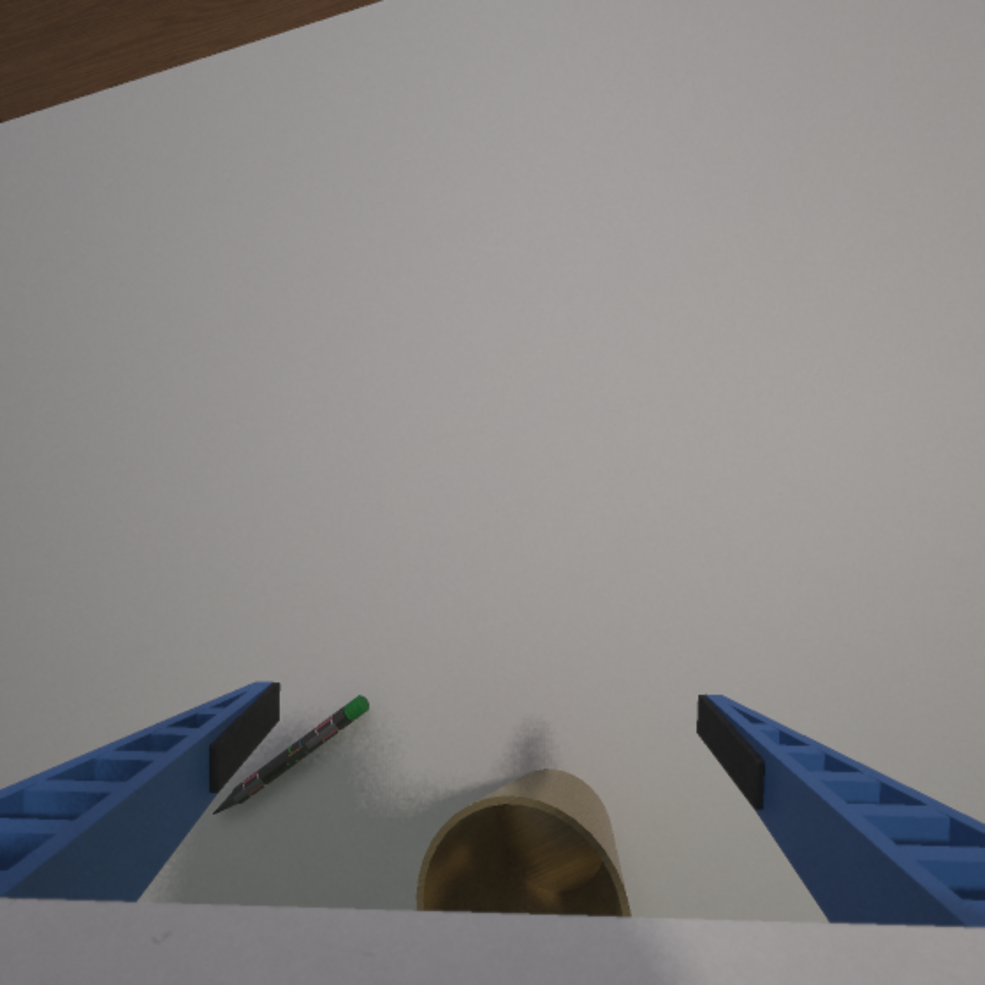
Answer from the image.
**Question:** Tell me whether point x=875, y=97 is left or right of the end effector. Format: JSON
**Answer:** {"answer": "right"}

**Question:** What is the current distance between the fingertips and the cup in millimeters? Format: JSON
**Answer:** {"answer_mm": 194}

**Question:** What is the remaining forward travel for the fingers to reach the pen in millimeters? Format: JSON
**Answer:** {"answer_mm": 175}

**Question:** Would the gripper have to move left or right to meet the pen? Format: JSON
**Answer:** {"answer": "left"}

**Question:** sideways offset point x=415, y=159 vs gripper
Report lengths in millimeters. Format: JSON Positive means right.
**Answer:** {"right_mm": -49}

**Question:** distance left right from fingers to point x=824, y=254 in millimeters? Format: JSON Use signs: + is right.
**Answer:** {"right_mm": 171}

**Question:** Vertical offset of the pen w.r.t. gripper axis, tool frame. Report lengths in millimeters. Format: JSON Count down as positive.
**Answer:** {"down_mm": 99}

**Question:** Moving forward 300mm along where it's aimed, does the hand stay short of point x=875, y=97? Format: JSON
**Answer:** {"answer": false}

